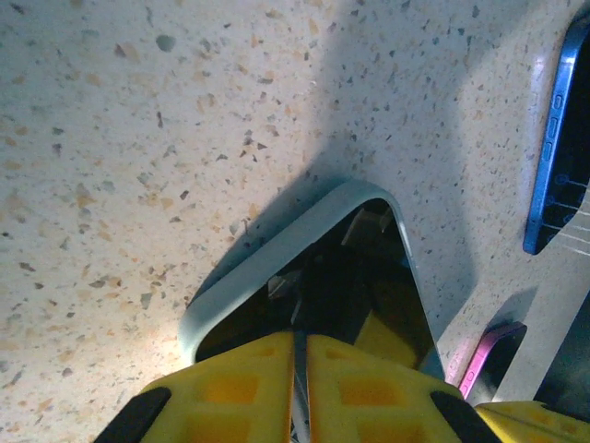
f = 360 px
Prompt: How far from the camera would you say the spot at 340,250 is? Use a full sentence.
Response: The spot at 340,250 has a depth from the camera of 0.107 m.

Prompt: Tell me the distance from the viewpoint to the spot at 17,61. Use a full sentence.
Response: Along the camera's viewing axis, the spot at 17,61 is 0.058 m out.

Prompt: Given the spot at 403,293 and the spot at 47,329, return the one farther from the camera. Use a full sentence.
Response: Comparing how far the spot at 403,293 and the spot at 47,329 are from the camera, the farther is the spot at 403,293.

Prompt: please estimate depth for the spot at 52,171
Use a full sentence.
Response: From the viewpoint of this photo, the spot at 52,171 is 0.066 m away.

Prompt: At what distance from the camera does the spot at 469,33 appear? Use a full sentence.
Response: The camera is separated from the spot at 469,33 by 0.126 m.

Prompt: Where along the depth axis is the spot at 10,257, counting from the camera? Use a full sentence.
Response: The z-distance from the camera to the spot at 10,257 is 0.066 m.

